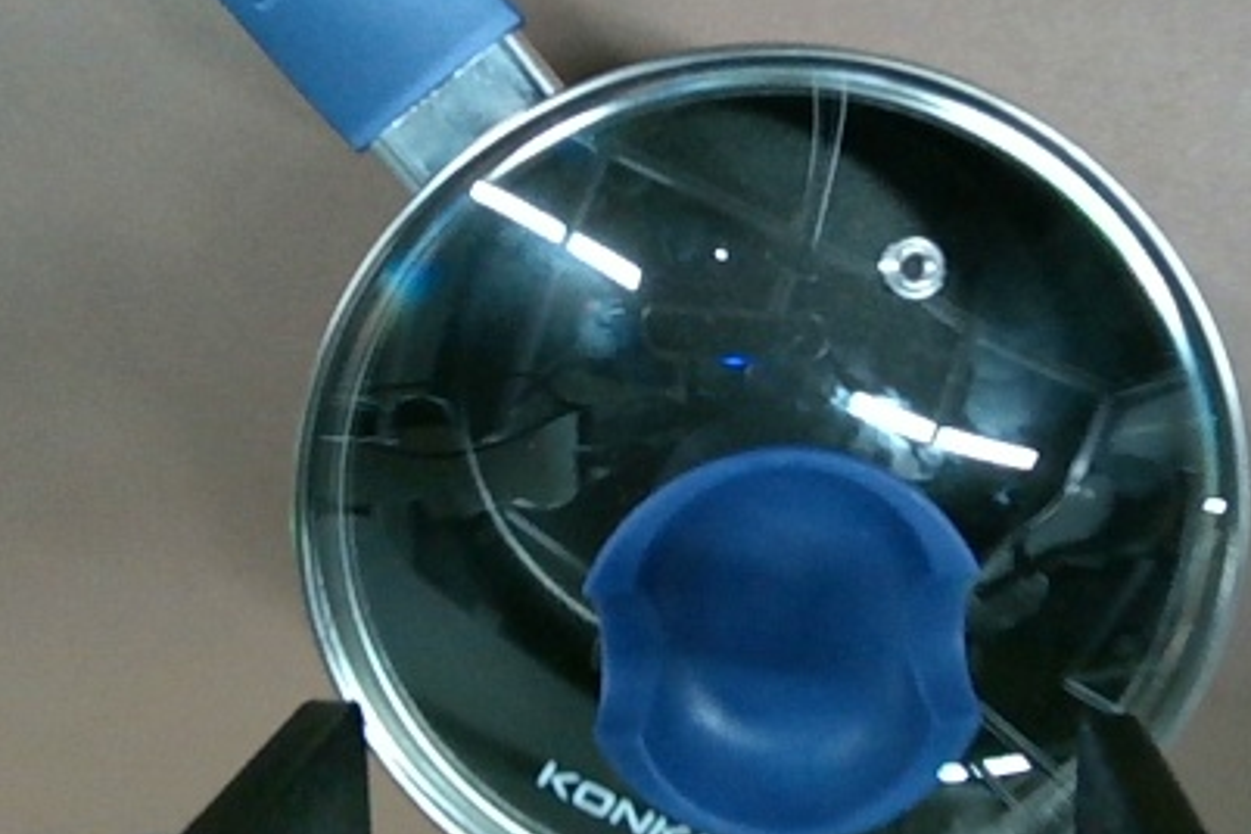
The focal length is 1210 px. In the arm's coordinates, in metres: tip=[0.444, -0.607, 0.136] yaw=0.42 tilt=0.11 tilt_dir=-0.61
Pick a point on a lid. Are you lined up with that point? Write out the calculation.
Lid: at (717, 256)
Spot straight below the gripper: (724, 731)
Error right in the image ≈ 0.000 m
Error up in the image ≈ 0.062 m
Image right, in the arm's axes = (cos(yaw), sin(yaw)) = (cos(0.42), sin(0.42)) = (0.913, 0.408)
Image up, in the arm's axes = (-sin(yaw), cos(yaw)) = (-0.408, 0.913)
Move = error right × image right + error up × image up = 0.000 × (0.913, 0.408) + 0.062 × (-0.408, 0.913) = (-0.025, 0.057) m
New position = tip + move = (0.444, -0.607) + (-0.025, 0.057) = (0.419, -0.550) m
Length of the move = √((-0.025)² + 0.057²) = 0.062 m
Lined up (within 0.02 m)? 0.062 ≥ 0.02, so no
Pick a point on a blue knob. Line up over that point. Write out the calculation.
Blue knob: at (785, 701)
Spot straight below the gripper: (724, 731)
Error right in the image ≈ 0.009 m
Error up in the image ≈ 0.004 m
Image right, in the arm's axes = (cos(yaw), sin(yaw)) = (cos(0.42), sin(0.42)) = (0.913, 0.408)
Image up, in the arm's axes = (-sin(yaw), cos(yaw)) = (-0.408, 0.913)
Move = error right × image right + error up × image up = 0.009 × (0.913, 0.408) + 0.004 × (-0.408, 0.913) = (0.007, 0.007) m
New position = tip + move = (0.444, -0.607) + (0.007, 0.007) = (0.451, -0.600) m
Length of the move = √(0.007² + 0.007²) = 0.010 m
Lined up before moving (within 0.02 m)? 0.010 < 0.02, so yes
